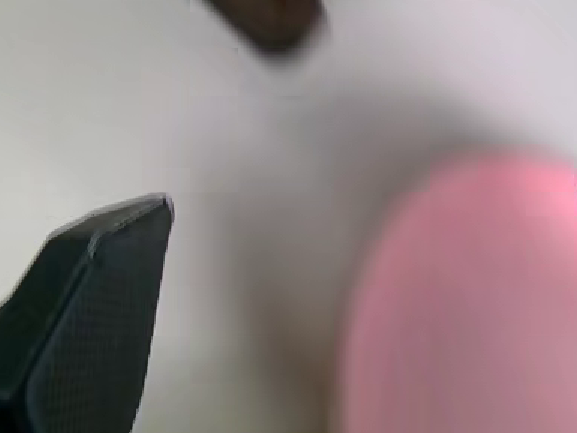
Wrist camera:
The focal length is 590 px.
point (108, 319) depth value	7.6 cm.
sensor-to-point (236, 27) distance	20.8 cm.
point (339, 30) distance to camera	22.5 cm.
less depth (point (95, 421) vs point (297, 421))	Point (95, 421).
depth at point (218, 165)	19.4 cm.
camera-to-point (41, 294) distance	6.7 cm.
